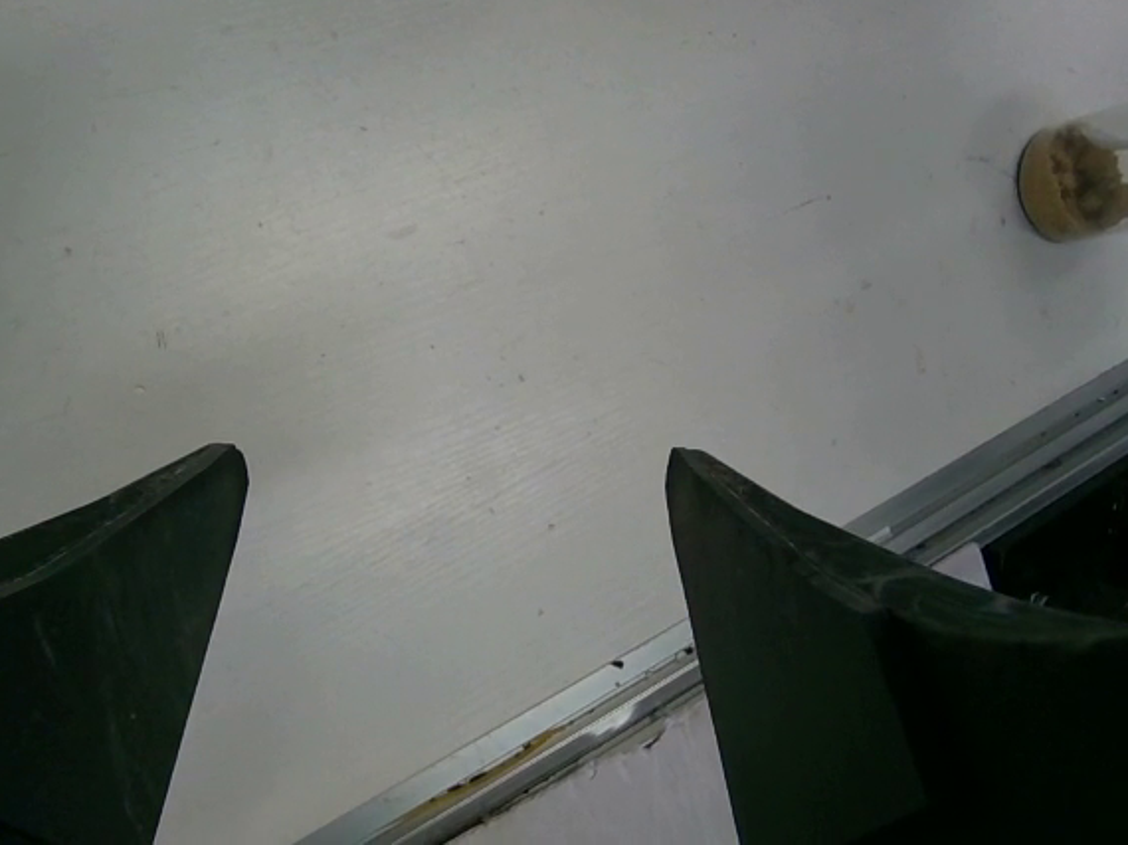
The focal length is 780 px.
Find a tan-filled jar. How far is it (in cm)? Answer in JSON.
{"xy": [1073, 177], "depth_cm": 39.3}
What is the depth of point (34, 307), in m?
0.278
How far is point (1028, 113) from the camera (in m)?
0.421
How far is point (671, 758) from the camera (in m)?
0.353
